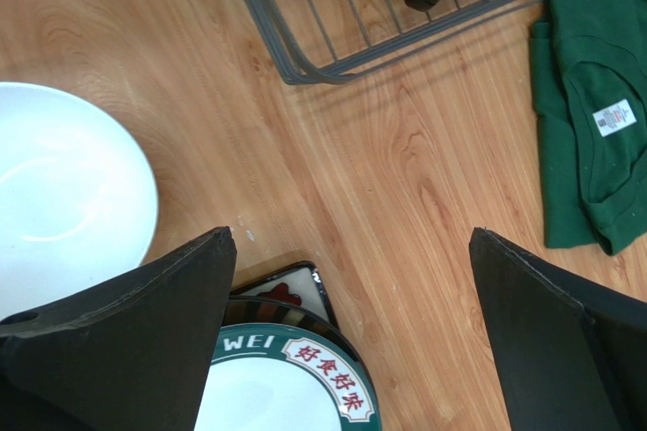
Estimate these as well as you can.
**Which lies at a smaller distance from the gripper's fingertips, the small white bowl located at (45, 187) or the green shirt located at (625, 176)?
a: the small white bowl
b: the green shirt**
a

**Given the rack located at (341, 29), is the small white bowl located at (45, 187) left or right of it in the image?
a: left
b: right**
a

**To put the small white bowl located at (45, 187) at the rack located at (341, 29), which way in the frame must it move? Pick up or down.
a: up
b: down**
a

